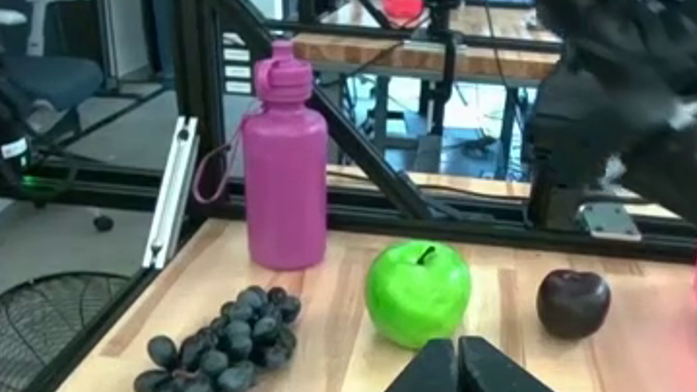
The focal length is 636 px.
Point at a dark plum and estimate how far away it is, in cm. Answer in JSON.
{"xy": [572, 301], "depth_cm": 48.8}
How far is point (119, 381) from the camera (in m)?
0.432
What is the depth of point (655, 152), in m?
0.339
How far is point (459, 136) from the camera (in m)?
2.888
